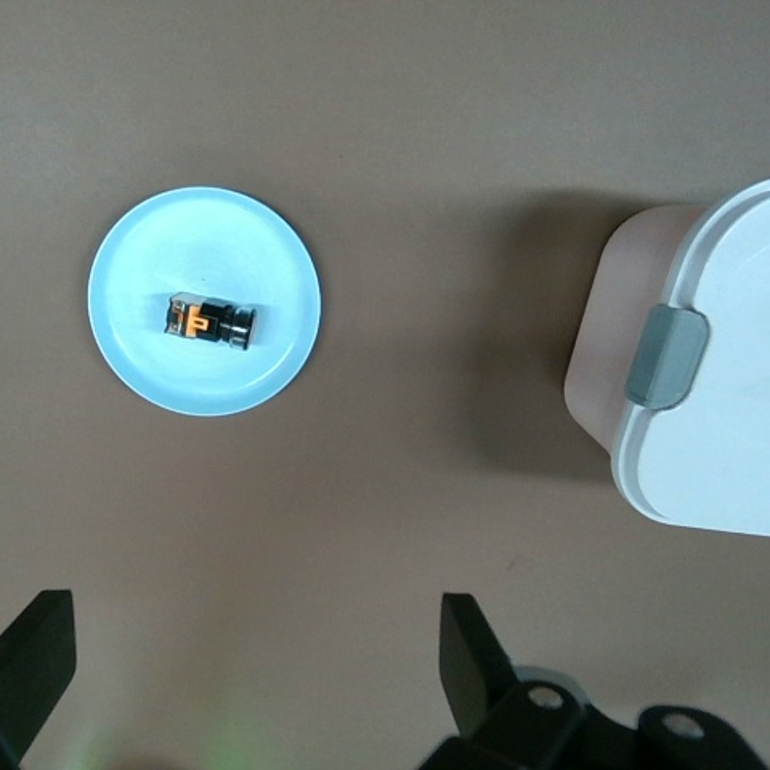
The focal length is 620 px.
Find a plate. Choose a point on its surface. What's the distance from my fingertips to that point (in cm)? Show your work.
Where the fingertips would meet: at (258, 627), depth ≈ 16.4 cm
Plate: at (204, 241), depth ≈ 49.4 cm
Ahead = object depth - fingertip depth = 49.4 - 16.4 = 33.0 cm
Right of the fingertips ≈ -6.3 cm
Down from the fingertips ≈ -18.2 cm
Straight-line distance = √(ahead² + right² + down²) = √(33.0² + (-6.3)² + (-18.2)²) = 38.2 cm
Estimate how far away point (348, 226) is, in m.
0.503
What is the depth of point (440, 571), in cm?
61.6
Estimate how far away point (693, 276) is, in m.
0.376
